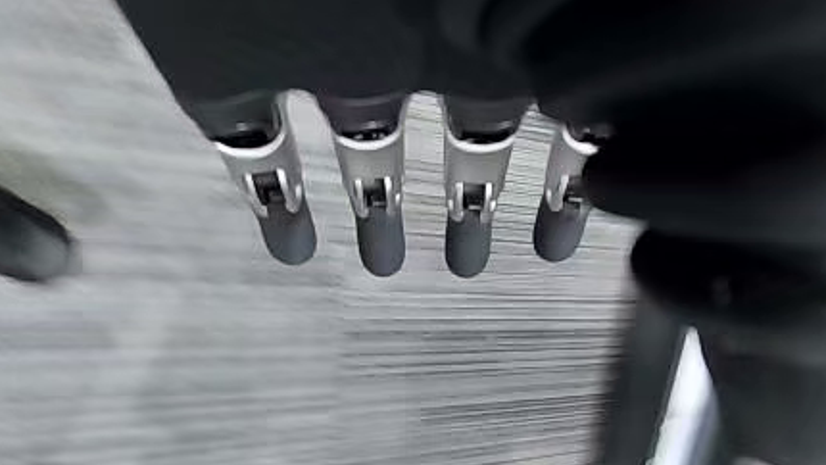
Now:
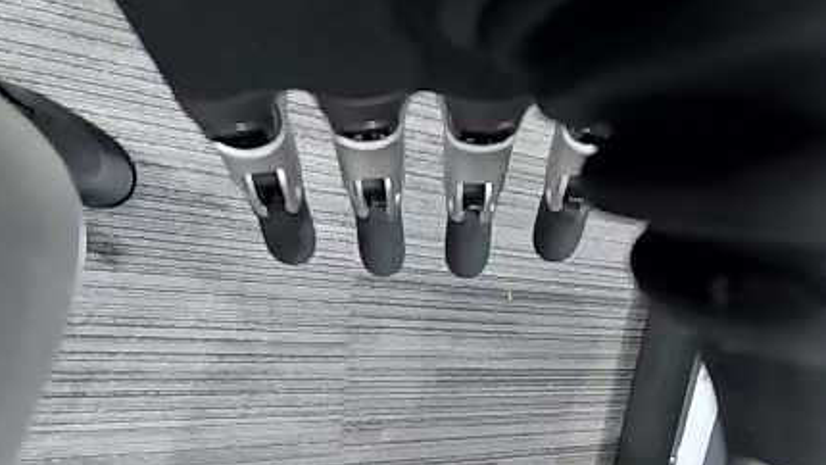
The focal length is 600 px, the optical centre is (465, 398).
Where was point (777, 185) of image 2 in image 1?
on the gripper
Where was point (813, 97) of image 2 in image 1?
on the gripper
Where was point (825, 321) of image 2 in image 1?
on the gripper
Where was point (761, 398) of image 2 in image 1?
on the gripper
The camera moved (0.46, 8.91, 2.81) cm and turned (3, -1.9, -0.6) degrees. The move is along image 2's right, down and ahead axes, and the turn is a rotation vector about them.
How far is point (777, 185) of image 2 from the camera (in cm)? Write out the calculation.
In image 1: it moves with the camera, so can't triangulate
Depth by eye: about 4.8 cm
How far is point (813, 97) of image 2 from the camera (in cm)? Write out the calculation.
In image 1: it moves with the camera, so can't triangulate
Depth by eye: about 4.5 cm
